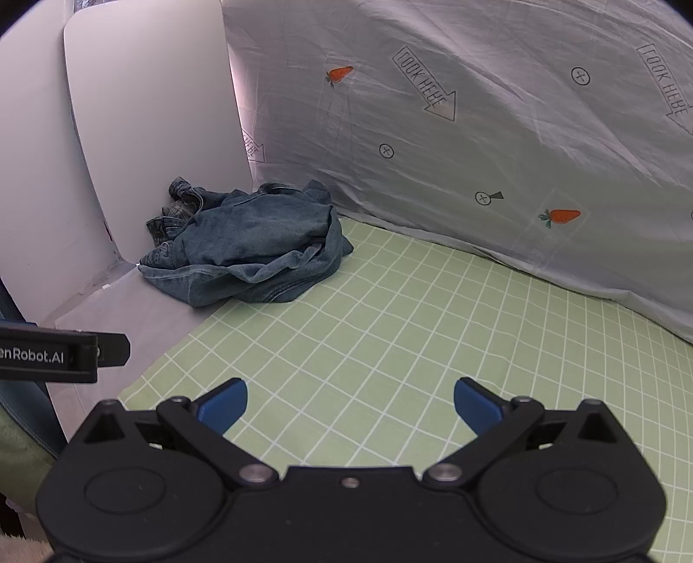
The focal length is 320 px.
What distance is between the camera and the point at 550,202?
40.1 cm

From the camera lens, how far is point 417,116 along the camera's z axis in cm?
40.2

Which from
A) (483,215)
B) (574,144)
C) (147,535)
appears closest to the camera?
(147,535)

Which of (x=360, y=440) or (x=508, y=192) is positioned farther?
(x=508, y=192)

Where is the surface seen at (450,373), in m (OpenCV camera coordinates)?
(0.117, 0.085, 0.365)

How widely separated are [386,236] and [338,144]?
0.196 metres

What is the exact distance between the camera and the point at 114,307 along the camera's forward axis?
0.454m

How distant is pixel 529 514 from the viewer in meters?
0.040

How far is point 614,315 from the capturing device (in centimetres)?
43.6

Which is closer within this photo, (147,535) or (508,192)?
(147,535)

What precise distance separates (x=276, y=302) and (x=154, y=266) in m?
0.257

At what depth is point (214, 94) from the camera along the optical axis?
1.681ft

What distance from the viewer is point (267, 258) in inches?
17.27

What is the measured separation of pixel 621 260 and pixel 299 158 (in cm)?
65.5

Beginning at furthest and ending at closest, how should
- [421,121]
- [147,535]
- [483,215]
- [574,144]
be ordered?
1. [483,215]
2. [421,121]
3. [574,144]
4. [147,535]

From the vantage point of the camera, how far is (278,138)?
0.613m

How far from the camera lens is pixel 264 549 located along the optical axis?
0.037m

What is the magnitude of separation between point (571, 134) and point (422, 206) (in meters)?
0.289

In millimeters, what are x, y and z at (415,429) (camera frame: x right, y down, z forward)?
(66, 133, 313)

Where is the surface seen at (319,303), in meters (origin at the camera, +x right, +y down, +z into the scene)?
(-0.046, 0.002, 0.462)

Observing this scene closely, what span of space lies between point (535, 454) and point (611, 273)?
0.582 metres

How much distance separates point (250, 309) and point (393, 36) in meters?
0.444

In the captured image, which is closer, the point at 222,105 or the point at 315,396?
the point at 315,396
